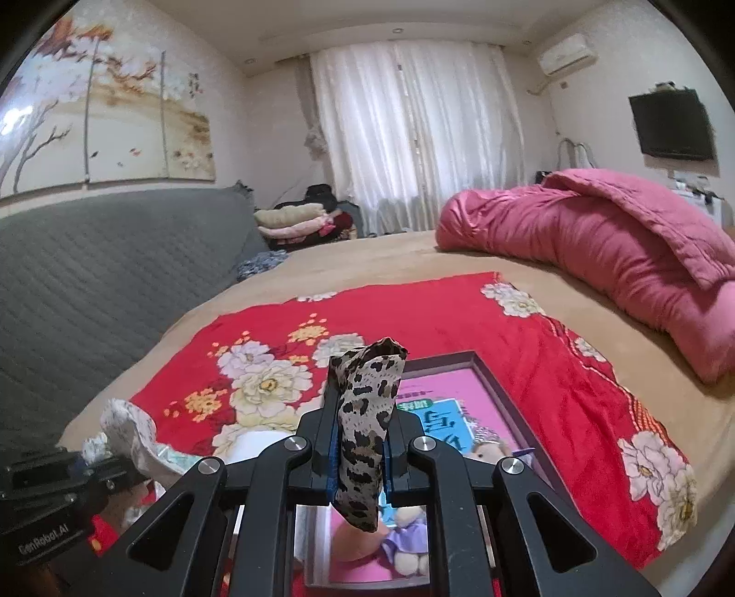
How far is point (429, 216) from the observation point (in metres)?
2.764

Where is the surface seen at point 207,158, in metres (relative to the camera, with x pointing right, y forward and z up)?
(-1.116, 1.598, 1.126)

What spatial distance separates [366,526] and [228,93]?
3025mm

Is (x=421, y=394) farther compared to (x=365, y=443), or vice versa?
(x=421, y=394)

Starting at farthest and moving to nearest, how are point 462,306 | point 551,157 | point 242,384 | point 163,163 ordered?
point 551,157 → point 163,163 → point 462,306 → point 242,384

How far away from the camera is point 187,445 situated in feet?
1.082

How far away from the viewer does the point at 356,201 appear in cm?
270.5

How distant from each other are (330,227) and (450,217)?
3.647 ft

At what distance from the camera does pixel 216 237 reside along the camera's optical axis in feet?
4.384

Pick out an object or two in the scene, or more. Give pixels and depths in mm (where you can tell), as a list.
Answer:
- leopard-print scrunchie (365,413): 90 mm
- grey quilted headboard (92,285)
- television (671,124)
- dark-framed tray (501,391): 313 mm

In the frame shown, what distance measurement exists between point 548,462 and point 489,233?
94.8 cm

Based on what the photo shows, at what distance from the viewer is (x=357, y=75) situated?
2173mm

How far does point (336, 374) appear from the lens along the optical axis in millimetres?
116

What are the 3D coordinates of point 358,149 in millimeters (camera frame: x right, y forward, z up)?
(-40, 2517, 1659)

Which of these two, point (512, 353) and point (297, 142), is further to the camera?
point (297, 142)

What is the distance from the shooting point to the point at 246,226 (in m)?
1.708

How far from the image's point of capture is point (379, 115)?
93.15 inches

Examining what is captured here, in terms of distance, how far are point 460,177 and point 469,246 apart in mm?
1997
